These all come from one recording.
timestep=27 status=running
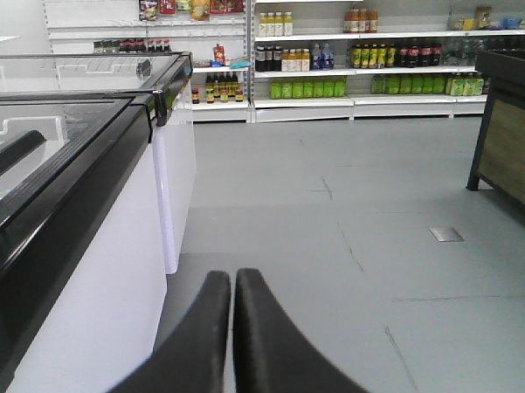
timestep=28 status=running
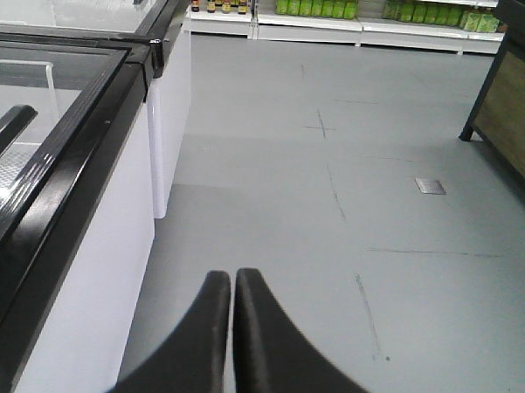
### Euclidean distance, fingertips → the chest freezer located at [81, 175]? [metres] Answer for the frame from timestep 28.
0.433

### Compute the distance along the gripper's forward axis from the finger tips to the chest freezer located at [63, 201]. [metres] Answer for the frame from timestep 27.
0.310

